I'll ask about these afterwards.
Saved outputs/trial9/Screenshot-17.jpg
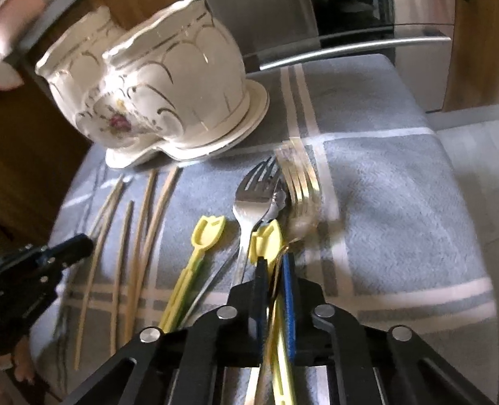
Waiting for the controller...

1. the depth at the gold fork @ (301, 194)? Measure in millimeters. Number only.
147
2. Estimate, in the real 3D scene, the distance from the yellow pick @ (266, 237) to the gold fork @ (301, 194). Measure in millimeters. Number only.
33
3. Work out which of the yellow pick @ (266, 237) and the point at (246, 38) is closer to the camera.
yellow pick @ (266, 237)
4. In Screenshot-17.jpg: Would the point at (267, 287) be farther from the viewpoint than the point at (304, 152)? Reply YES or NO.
NO
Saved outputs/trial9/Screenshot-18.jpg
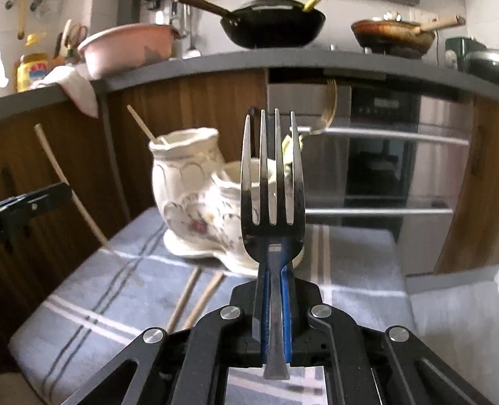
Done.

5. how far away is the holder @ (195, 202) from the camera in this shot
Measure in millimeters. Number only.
259
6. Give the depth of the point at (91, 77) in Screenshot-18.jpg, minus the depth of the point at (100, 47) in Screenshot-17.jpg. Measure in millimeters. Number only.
401
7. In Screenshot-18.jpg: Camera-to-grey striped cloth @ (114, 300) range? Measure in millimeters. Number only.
250
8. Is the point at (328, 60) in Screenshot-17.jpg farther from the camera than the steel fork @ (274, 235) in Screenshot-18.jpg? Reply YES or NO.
YES
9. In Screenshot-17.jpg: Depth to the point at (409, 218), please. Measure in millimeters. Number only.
120
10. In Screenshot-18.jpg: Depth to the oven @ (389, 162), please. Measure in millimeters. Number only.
574
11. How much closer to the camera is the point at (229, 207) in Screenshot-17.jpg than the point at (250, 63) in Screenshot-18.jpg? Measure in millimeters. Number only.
327
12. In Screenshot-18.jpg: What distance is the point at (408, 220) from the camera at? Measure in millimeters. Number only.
632
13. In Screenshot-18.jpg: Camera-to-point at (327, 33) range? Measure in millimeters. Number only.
900
